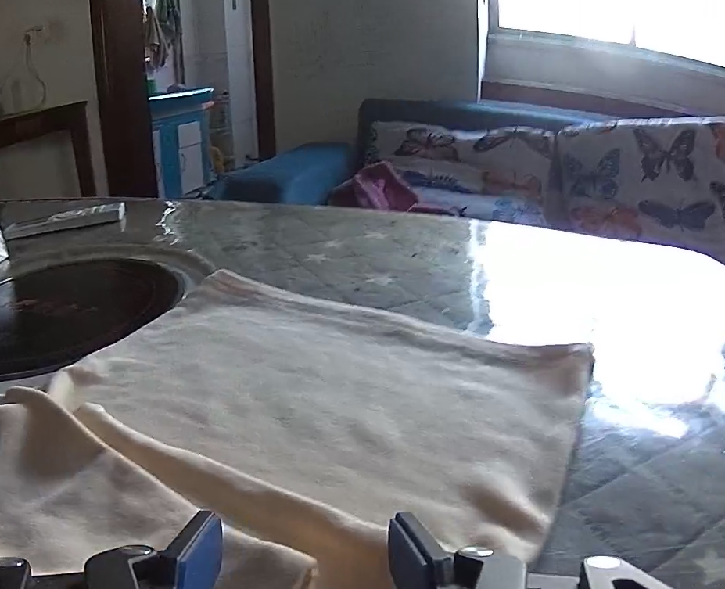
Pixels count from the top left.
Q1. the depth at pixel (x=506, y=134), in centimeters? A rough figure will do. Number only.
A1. 176

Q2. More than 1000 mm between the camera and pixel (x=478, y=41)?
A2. yes

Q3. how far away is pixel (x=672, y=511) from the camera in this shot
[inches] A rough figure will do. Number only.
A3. 9

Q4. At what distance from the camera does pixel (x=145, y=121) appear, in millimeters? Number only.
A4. 2493

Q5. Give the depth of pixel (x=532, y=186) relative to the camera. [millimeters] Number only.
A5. 1753

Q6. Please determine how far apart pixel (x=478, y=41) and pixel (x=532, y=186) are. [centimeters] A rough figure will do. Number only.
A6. 57

